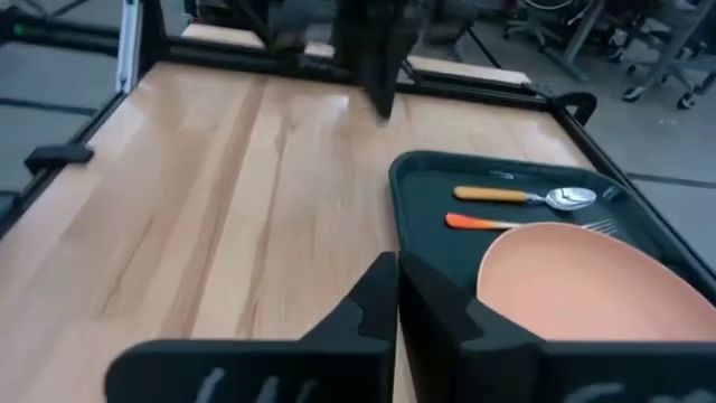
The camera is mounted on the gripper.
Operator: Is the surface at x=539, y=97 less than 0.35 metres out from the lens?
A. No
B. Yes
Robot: A
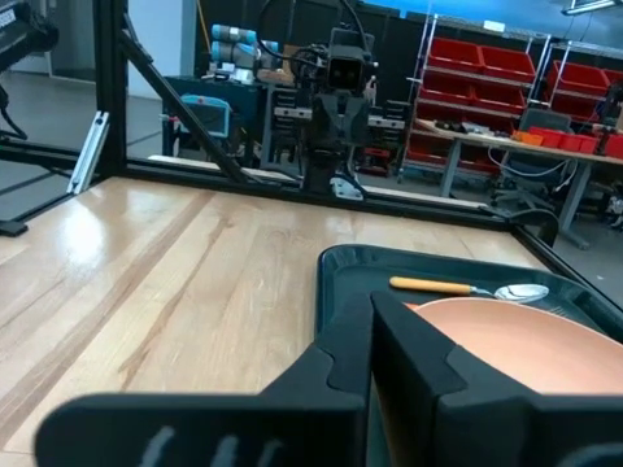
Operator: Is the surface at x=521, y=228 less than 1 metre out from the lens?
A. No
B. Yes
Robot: B
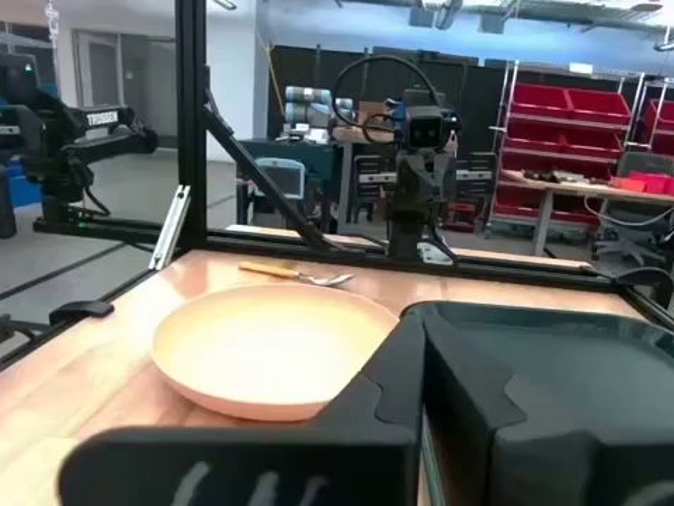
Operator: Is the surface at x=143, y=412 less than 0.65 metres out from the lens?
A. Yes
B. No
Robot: A
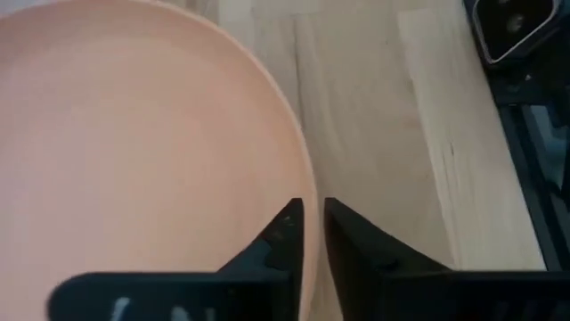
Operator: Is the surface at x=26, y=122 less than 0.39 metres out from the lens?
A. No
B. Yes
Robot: B
